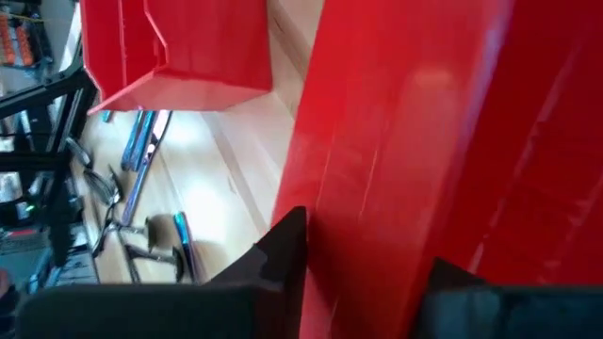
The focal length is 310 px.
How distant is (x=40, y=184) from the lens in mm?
666

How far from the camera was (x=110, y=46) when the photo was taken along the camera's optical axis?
0.767ft

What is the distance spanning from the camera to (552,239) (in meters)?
0.122

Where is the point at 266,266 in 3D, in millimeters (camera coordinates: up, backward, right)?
(-21, -64, -7)

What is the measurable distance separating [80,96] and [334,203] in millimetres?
561

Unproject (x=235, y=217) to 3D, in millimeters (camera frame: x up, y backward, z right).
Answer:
(-45, -278, -59)

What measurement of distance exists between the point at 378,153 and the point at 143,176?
0.389m

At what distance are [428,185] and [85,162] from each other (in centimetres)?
59.3

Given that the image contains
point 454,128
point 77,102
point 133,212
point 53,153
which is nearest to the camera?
point 454,128

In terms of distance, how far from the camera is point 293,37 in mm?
227

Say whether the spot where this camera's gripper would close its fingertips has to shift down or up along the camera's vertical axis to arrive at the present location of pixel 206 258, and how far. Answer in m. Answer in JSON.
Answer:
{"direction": "down", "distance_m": 0.073}

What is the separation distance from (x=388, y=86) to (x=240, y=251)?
23.7 cm

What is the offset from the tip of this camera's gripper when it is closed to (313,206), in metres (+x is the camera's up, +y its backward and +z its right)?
(0.007, 0.016, -0.007)

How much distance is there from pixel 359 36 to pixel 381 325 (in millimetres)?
72

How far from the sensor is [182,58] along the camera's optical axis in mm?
174

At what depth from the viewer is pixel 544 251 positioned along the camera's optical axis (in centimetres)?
12.3

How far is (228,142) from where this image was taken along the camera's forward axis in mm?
281

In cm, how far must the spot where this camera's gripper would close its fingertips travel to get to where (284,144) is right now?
13.4

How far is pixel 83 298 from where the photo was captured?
0.111 feet

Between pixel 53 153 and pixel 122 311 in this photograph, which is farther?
pixel 53 153

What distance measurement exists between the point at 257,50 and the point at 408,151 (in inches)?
7.75

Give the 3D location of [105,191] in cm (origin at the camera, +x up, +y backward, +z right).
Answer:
(-3.5, -45.0, -28.7)

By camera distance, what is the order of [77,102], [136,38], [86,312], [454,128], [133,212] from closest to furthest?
1. [86,312]
2. [454,128]
3. [136,38]
4. [133,212]
5. [77,102]

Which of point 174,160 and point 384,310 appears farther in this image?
point 174,160

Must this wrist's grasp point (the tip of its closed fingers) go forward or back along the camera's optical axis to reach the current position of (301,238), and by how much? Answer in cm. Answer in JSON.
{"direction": "back", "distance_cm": 2.8}

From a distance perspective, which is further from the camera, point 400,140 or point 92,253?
point 92,253

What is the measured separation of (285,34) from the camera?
0.232 m
